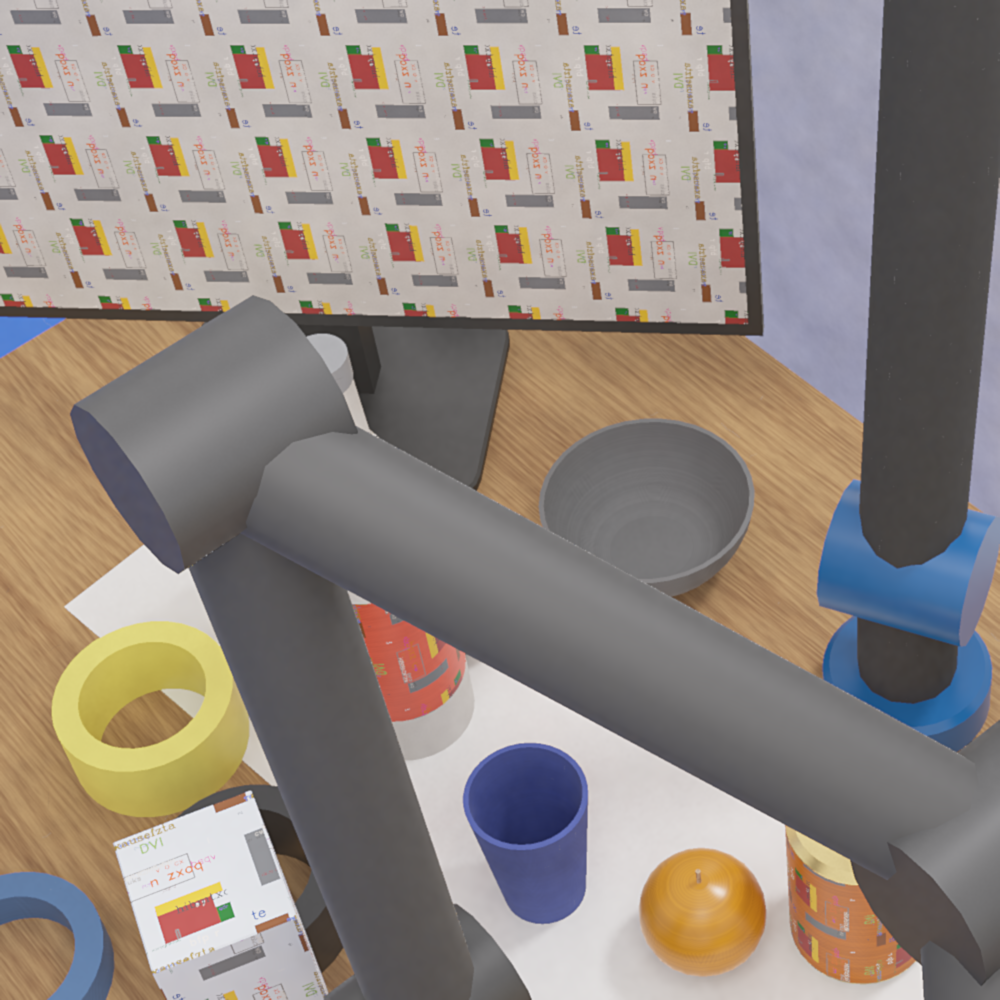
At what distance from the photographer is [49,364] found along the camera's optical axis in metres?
1.547

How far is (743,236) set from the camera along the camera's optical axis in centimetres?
130.1

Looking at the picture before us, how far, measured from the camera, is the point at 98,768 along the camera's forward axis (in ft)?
4.127

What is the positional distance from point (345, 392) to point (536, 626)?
1.269 feet

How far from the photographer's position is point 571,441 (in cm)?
143.9

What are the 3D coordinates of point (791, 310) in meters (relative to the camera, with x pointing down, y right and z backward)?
(-0.172, 0.265, -2.013)

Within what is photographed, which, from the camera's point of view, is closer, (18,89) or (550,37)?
(550,37)

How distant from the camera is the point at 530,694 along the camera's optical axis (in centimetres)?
131.2

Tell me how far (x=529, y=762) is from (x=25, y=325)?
1.480 m

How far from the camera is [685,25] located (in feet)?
3.901

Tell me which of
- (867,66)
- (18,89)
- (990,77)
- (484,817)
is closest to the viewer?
(990,77)

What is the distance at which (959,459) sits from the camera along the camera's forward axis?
110.2cm

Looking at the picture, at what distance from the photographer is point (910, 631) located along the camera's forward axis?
117.1 centimetres

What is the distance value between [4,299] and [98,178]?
0.142 m

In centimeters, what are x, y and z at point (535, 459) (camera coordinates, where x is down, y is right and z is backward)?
(-2.6, 2.3, -143.3)

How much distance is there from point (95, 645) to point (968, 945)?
701 mm

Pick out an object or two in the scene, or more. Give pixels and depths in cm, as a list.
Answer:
- monitor [386,179]: 131.0 cm
- cup [532,812]: 121.3 cm

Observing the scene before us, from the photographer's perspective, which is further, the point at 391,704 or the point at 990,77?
the point at 391,704
